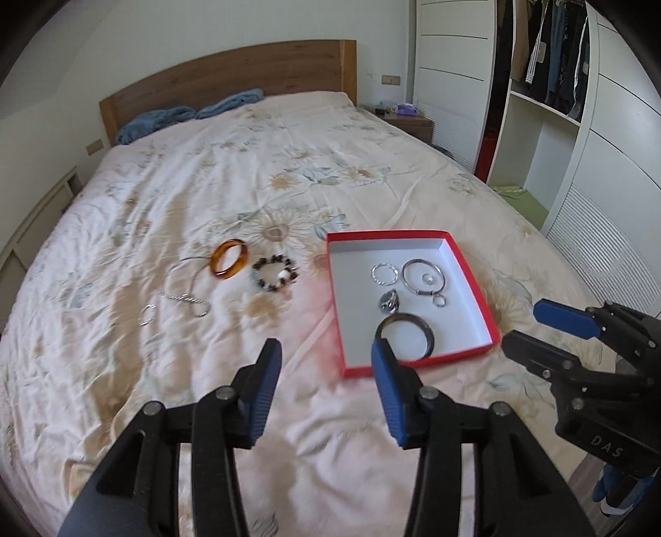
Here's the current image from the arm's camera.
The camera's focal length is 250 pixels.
Which of the nightstand located at (407, 120) or the bed located at (247, 174) is the shorter distance from the camera?
Answer:
bed
So how much further back is the wooden headboard located at (231, 78) than the red box located at (474, 284), then? I need it in mm. Roughly is fine. Just the number.
Answer:
861
I want the one farther from the camera, point (248, 157) or the pendant located at (388, 300).
Answer:
point (248, 157)
If I'm looking through this camera, how far away is point (248, 234)? I need it in mm. Roughly is fine. Just the number.
Answer:
430
Can you tell me which is farther away, point (488, 203) or point (334, 339)?
Answer:
point (488, 203)
What's the distance from my viewpoint to point (447, 230)? I need it in mm. Roughly is fine. Just the number.
Answer:
423
camera to point (522, 262) distance pls
I need it in mm. Roughly is fine. Just the number.
Answer:
362
How far back from the lens is point (526, 386)? I need it in mm. Roughly is fine. Just the number.
Answer:
234
